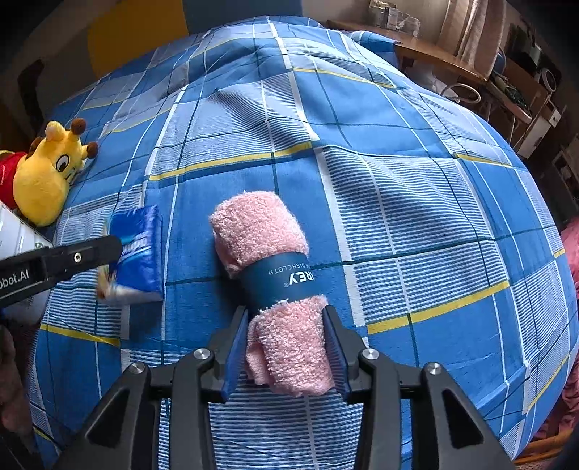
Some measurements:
(1) Which is the more faraway one, the surface at (280, 308) or the surface at (443, 203)?
Solution: surface at (443, 203)
(2) What's the distance between the surface at (99, 180) and the surface at (243, 268) in mm? No need to be exact. Just the number.
Solution: 245
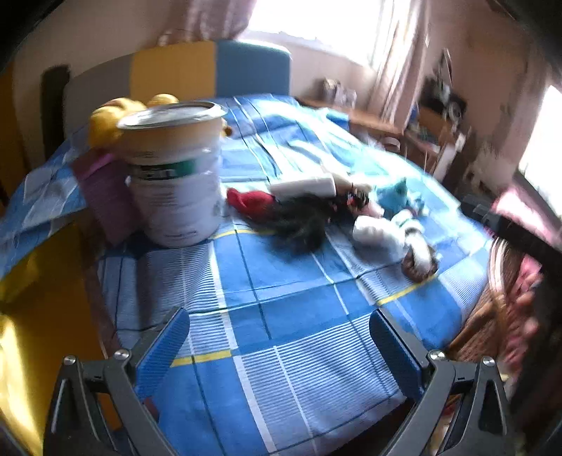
(3) Which is the more faraway one, the surface at (331, 378) or the surface at (242, 112)?
Solution: surface at (242, 112)
(4) What's the distance between the surface at (190, 78) and the surface at (433, 123) in mm? No need to be exact. Just the number.
Solution: 2093
